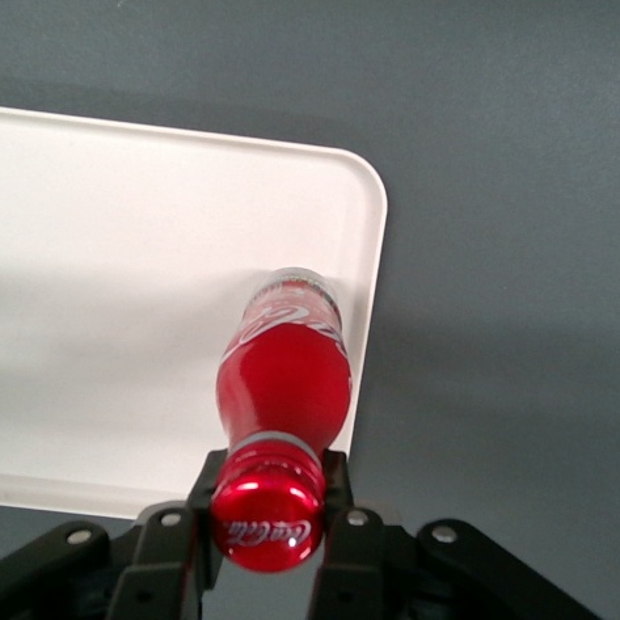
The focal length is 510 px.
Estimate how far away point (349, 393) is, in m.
0.184
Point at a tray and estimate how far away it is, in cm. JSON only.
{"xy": [70, 262], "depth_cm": 32.3}
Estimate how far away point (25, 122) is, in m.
0.303
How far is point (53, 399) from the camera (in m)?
0.345
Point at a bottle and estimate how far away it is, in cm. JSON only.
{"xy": [283, 389], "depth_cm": 15.9}
